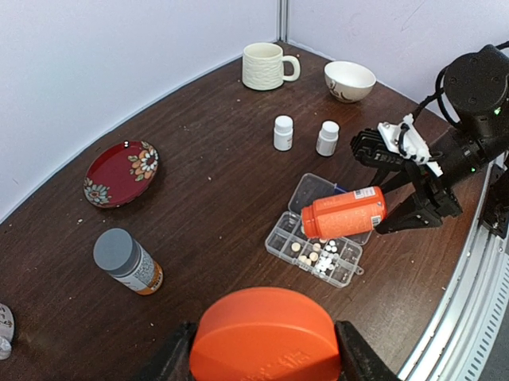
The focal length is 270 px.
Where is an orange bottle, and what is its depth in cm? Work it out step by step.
Location: (351, 213)
Edges: (339, 195), (349, 235)
Size in the image = √((349 - 339)² + (235 - 195)²) = 41 px
Real size ≈ 5.0 cm
Depth = focal length × real size / size in the image = 270 × 5.0 / 41 = 32.9 cm
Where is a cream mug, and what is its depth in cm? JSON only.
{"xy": [264, 59], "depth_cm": 52.4}
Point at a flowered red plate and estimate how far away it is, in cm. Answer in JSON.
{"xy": [124, 170], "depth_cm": 45.6}
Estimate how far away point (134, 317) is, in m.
0.32
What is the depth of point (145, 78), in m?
0.55
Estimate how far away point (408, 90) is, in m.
0.63
